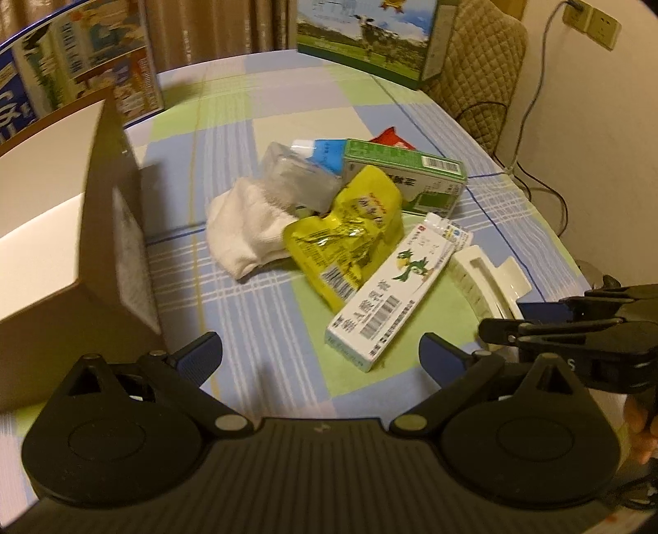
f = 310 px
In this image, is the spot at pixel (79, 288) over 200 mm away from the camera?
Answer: no
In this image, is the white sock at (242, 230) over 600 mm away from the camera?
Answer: no
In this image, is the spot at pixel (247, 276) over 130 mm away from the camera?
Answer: yes
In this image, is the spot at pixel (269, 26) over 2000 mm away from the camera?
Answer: no
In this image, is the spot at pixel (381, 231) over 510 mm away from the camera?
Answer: no
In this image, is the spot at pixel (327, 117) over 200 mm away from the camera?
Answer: yes
